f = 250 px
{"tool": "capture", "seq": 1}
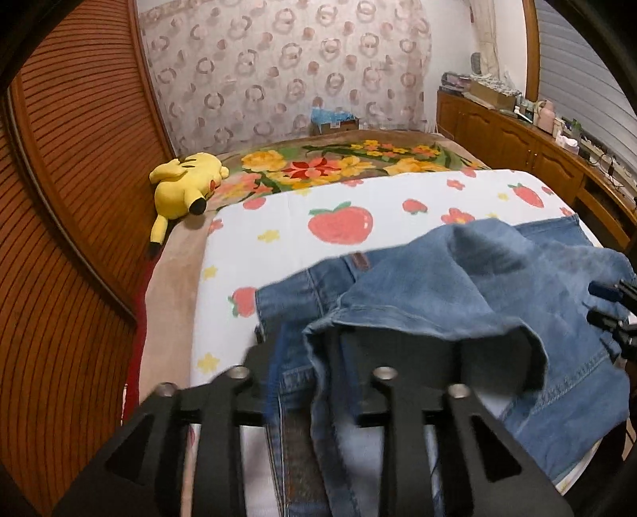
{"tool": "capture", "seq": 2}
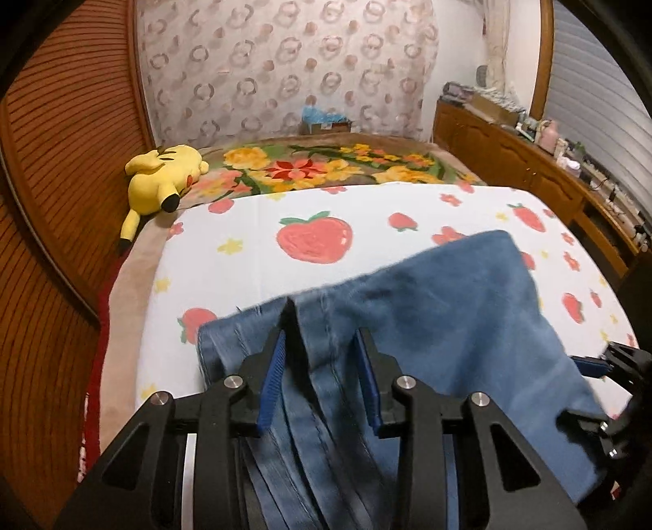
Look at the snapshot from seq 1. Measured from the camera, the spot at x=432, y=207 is twelve inches away.
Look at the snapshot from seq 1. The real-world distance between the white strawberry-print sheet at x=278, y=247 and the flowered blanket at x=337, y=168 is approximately thirty-two inches.
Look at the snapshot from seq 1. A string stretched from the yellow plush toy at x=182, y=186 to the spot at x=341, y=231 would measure twenty-six inches.
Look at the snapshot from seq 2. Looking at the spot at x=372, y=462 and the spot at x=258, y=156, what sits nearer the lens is the spot at x=372, y=462.
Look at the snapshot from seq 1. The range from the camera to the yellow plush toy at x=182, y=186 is twenty-eight inches.
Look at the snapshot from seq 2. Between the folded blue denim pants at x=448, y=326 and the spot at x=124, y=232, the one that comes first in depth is the folded blue denim pants at x=448, y=326.
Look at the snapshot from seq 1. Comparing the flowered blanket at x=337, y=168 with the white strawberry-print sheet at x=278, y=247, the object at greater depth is the flowered blanket.
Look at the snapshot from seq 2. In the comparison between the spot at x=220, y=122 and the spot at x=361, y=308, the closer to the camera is the spot at x=361, y=308.
